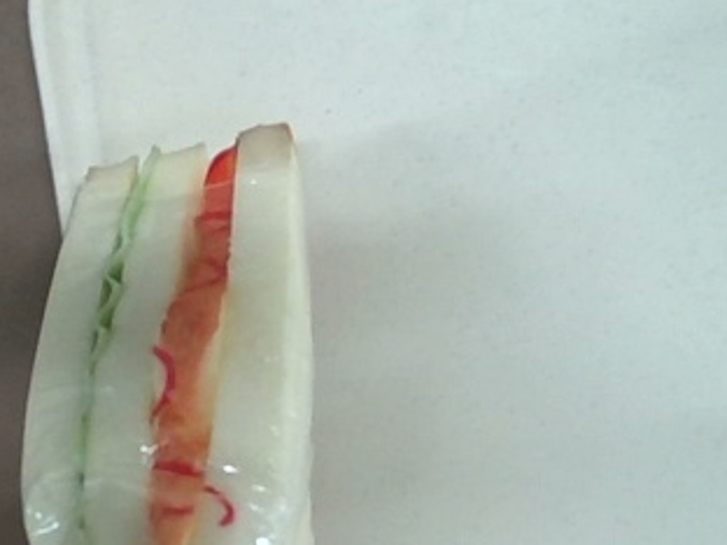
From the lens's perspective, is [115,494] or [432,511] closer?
[115,494]

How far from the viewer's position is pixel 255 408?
14.9 cm

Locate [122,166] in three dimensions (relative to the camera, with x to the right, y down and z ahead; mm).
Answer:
(-51, -23, 189)

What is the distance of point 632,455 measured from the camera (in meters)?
0.24

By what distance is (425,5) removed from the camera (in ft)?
0.74

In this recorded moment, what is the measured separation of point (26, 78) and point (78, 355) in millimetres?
101

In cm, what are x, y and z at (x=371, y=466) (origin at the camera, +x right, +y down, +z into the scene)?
(0.2, 5.2, 24.1)

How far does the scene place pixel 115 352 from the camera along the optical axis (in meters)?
0.15

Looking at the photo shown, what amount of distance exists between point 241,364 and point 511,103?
0.11 m

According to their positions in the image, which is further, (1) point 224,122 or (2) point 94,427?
(1) point 224,122

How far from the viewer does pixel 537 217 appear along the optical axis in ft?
0.77

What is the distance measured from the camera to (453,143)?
0.23m

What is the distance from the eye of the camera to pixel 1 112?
228 millimetres

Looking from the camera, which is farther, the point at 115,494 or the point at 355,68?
the point at 355,68

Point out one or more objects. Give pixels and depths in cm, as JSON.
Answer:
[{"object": "sandwich", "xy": [178, 432], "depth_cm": 14.3}]

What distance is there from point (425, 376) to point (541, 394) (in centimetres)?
3.0

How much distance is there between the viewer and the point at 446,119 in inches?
9.02

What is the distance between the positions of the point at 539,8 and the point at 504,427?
102 mm
